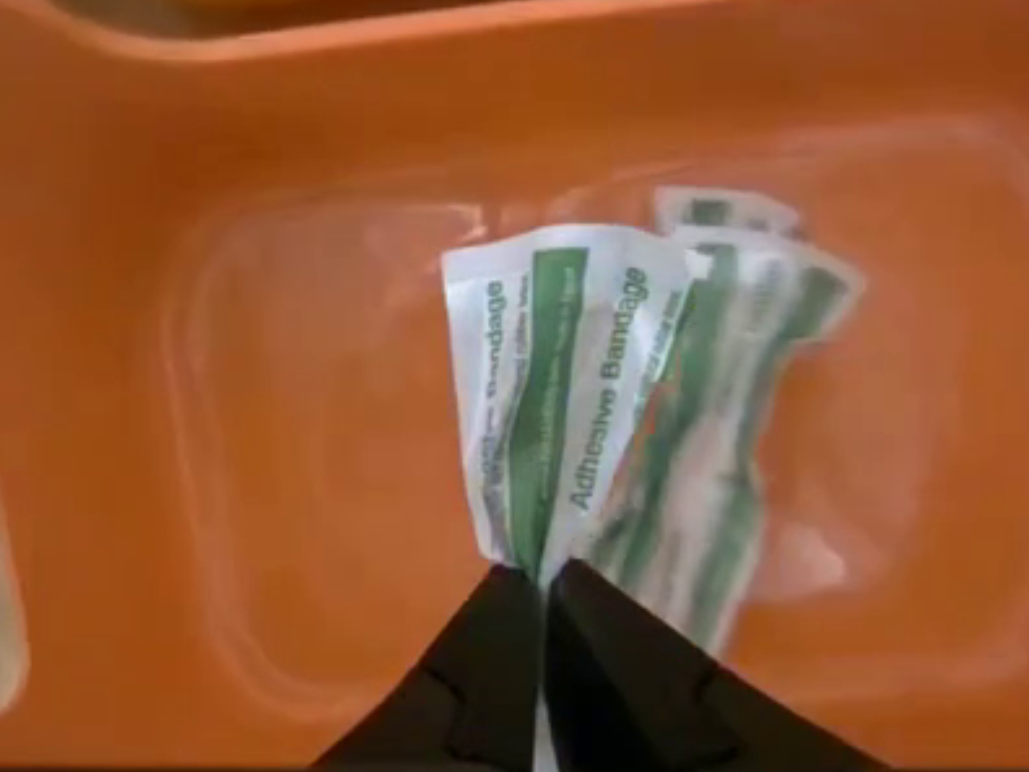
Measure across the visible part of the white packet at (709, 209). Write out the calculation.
True size: about 2.6 cm
Opposite edges: (655, 208), (796, 211)
Apparent size = sqrt((796 - 655)^2 + (211 - 208)^2) = 141 px
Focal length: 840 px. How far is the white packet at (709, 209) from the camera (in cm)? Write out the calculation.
Distance = focal length * true size / apparent size = 840 * 2.6 / 141 = 15.5 cm
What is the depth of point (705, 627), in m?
0.159
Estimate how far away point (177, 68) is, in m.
0.115
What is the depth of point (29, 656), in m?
0.133
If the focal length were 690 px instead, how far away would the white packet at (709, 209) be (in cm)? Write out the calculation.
Distance = focal length * true size / apparent size = 690 * 2.6 / 141 = 12.7 cm
